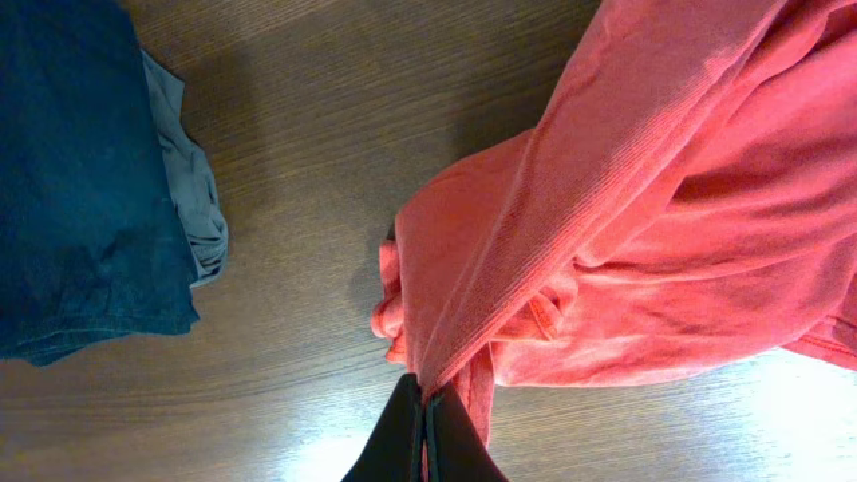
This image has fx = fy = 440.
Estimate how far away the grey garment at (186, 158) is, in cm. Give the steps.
Real size ≈ 15.9 cm
Endpoints: (166, 72), (215, 279)
Size in pixels = √((215 − 166)² + (279 − 72)²) = 213 px
Depth = focal length × real size / size in pixels = 440 × 15.9 / 213 = 32.8 cm
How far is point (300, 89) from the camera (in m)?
0.316
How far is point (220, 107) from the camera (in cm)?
32.9
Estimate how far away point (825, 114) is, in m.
0.236
